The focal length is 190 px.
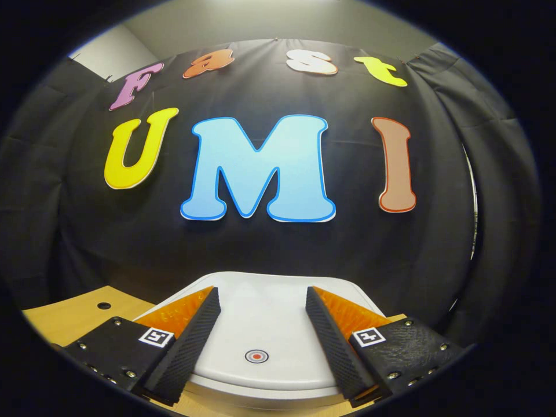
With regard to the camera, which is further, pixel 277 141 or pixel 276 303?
pixel 277 141

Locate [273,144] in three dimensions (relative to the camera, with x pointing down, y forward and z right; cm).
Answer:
(-16.5, 39.5, -0.8)

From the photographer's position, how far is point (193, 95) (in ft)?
1.46

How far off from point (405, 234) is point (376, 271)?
0.14 metres

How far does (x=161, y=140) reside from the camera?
42.0 centimetres

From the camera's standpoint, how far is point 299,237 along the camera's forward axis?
0.40 meters

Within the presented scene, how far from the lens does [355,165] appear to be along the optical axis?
1.320 feet

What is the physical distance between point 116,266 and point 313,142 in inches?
29.05

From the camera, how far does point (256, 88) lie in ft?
1.44

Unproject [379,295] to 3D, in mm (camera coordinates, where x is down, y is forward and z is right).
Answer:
(287, 428, 307)

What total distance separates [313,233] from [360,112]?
0.40 metres

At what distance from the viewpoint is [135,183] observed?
0.40 meters

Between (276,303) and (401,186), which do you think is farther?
(401,186)

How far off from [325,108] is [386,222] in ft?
1.24

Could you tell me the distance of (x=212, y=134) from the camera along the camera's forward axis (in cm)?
40.5

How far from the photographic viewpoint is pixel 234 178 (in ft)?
1.28
